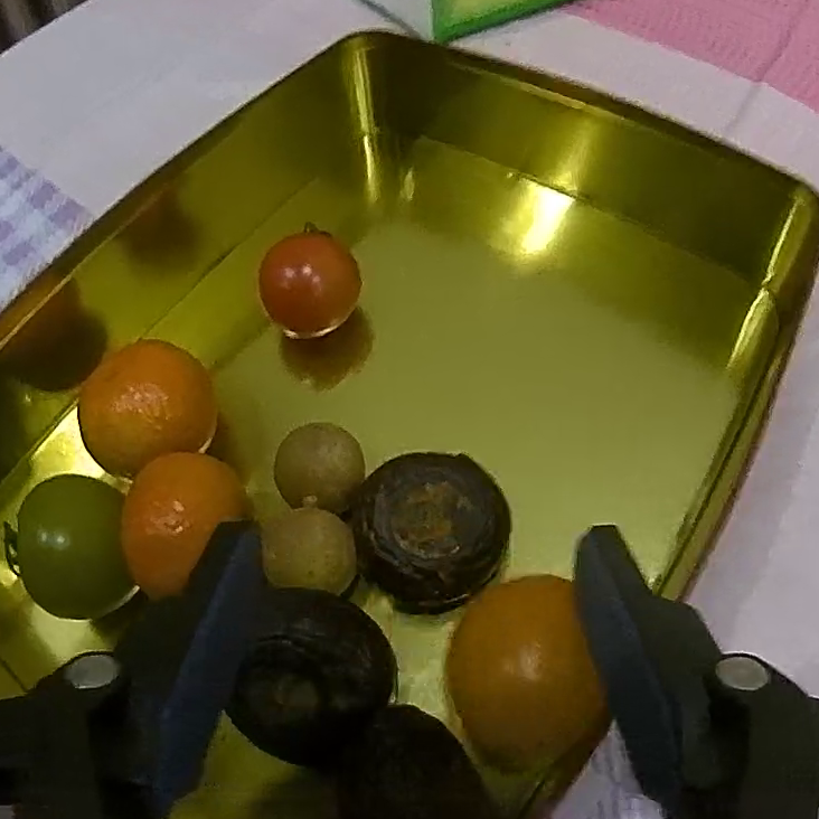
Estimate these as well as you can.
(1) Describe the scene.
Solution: A shiny gold-coloured tray sits on a pale cloth with pink and checked areas. In it are round fruits and vegetables in red, orange, green, tan and dark brown, mostly gathered near the gripper. Two dark gripper fingers reach in from the bottom of the view.
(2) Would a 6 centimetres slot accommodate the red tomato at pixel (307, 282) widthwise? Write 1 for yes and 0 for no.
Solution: 1
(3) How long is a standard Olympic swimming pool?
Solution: 50 metres
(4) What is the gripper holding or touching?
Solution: Its right finger is against or very near a round orange item, but it doesn't clearly have a grip on anything.
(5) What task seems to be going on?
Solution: Picking or sorting produce in a tray
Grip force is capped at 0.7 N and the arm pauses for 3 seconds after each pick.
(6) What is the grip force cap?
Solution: The grip force is capped at 0.7 N.
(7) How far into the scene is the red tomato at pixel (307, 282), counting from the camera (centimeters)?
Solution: 19.2 centimetres
